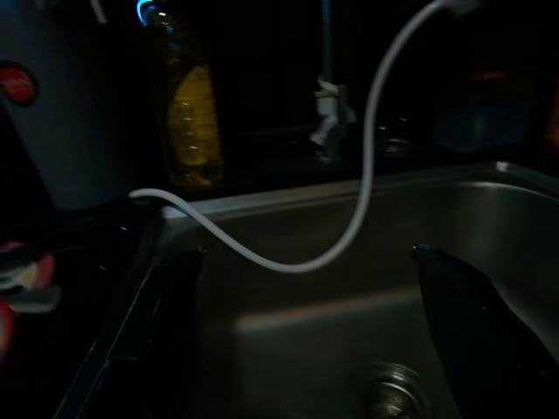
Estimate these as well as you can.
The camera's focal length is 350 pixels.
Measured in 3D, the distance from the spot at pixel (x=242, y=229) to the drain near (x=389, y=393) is 284 mm.
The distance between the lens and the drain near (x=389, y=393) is 441 mm.
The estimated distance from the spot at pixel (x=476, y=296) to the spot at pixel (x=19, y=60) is 470 mm.
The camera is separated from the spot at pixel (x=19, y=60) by 375 mm.
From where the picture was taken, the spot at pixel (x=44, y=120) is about 402 mm away.
